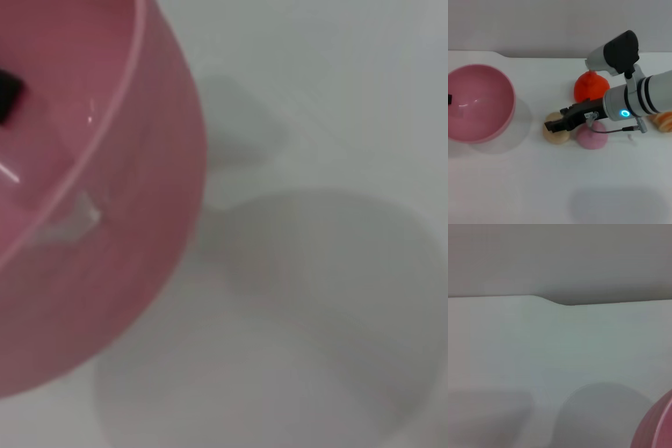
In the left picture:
Looking through the camera, the spot at (220, 365) is about 309 millimeters away.
Measured from the camera, the closer of the spot at (422, 68) and the spot at (394, 348) is the spot at (394, 348).
Between the spot at (387, 43) and the spot at (243, 439), the one more in the foreground is the spot at (243, 439).
Measured from the camera, the spot at (60, 431) is 319 millimeters away.
